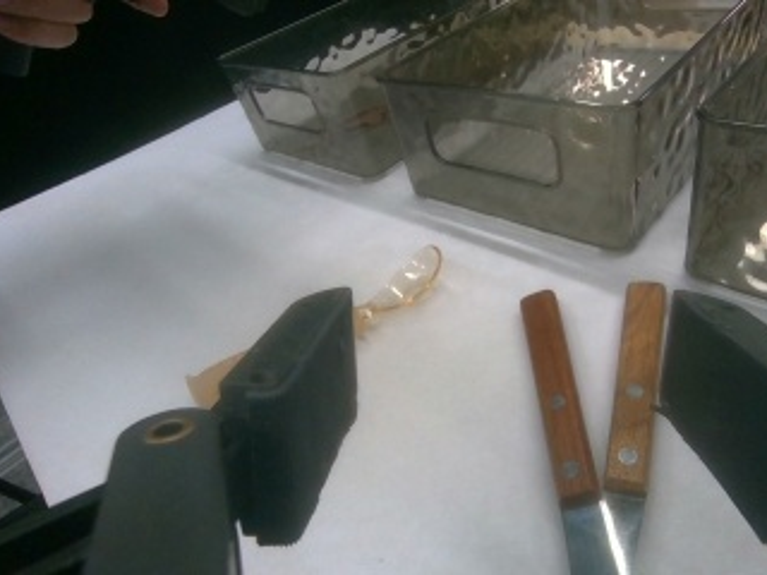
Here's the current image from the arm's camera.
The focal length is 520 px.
### Find the true width of the lighter wooden handle at [576, 485]. In inches, please.
0.5

### Looking at this photo, what's the depth of the lighter wooden handle at [576, 485] in inches?
6.3

